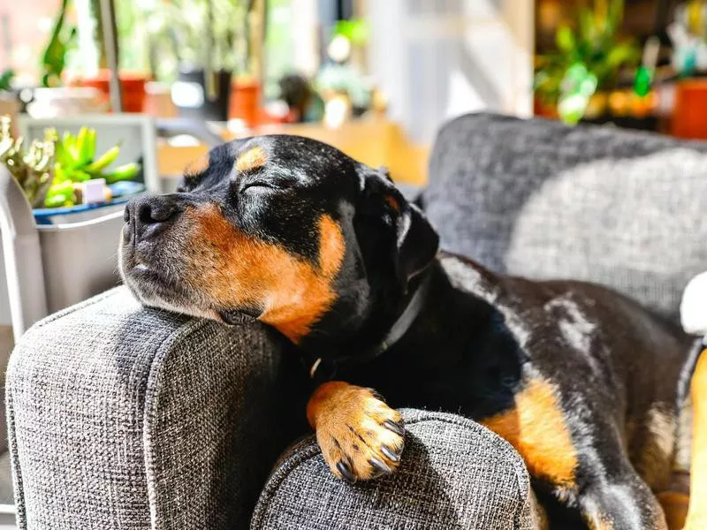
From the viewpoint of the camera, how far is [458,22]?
493cm

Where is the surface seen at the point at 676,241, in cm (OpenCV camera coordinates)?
(79, -6, 179)

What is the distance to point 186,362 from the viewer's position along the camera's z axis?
107cm

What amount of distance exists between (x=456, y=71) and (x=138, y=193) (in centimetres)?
376

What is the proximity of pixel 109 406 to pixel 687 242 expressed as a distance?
1.40 metres

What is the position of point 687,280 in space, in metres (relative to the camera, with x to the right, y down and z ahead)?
(0.81, 0.04, 1.78)

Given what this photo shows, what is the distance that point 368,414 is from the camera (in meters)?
1.12

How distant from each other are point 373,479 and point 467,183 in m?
1.17

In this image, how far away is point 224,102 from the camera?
3211 mm

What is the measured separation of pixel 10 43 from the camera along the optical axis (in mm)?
2932

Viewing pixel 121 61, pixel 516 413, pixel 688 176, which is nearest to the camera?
pixel 516 413

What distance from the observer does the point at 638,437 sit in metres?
1.60

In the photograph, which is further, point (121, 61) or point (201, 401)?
point (121, 61)

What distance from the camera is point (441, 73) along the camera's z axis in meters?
5.00

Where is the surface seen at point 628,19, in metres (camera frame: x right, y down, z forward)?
(2.57, -2.29, 6.85)

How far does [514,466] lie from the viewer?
103 cm

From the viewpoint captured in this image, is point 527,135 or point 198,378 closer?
point 198,378

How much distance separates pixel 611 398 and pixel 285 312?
677 mm

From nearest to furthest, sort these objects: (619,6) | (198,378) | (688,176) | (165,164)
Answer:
(198,378)
(688,176)
(165,164)
(619,6)

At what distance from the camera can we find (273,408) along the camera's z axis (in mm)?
1372

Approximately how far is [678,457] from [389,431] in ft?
3.01

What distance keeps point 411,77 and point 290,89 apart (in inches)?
55.6

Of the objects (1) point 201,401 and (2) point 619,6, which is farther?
(2) point 619,6
